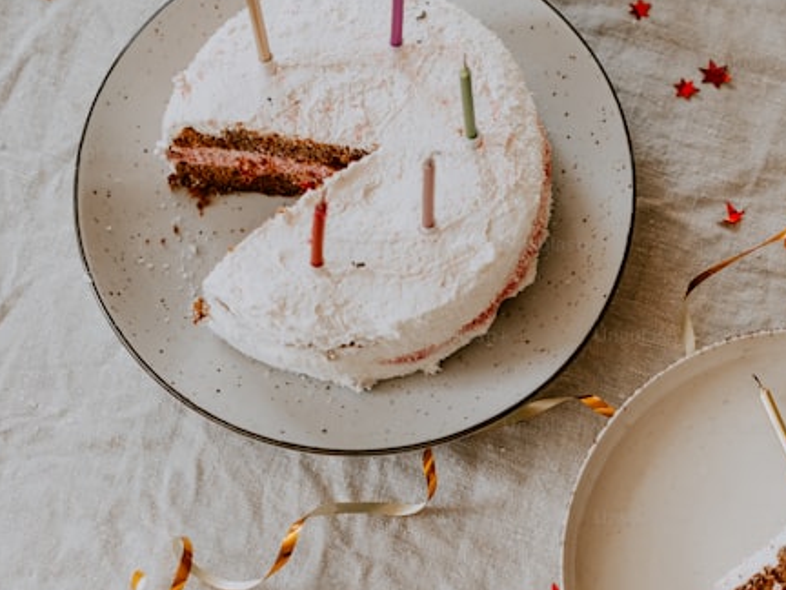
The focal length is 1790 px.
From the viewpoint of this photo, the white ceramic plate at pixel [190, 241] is 31 in away.
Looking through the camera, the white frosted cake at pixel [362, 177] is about 30 in away.
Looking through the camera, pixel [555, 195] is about 31 in away.
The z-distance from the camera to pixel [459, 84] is 30 in.
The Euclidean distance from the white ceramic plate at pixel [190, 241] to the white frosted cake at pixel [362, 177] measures 3 in.
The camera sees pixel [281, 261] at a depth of 30 in.
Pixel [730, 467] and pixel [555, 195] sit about 6 in from each other.
